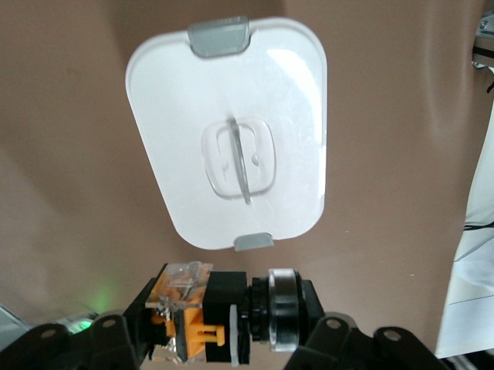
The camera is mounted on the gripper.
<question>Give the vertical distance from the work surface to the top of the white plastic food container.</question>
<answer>around 6.2 inches</answer>
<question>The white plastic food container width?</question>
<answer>around 9.3 inches</answer>
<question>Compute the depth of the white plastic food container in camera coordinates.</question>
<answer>around 14.5 inches</answer>
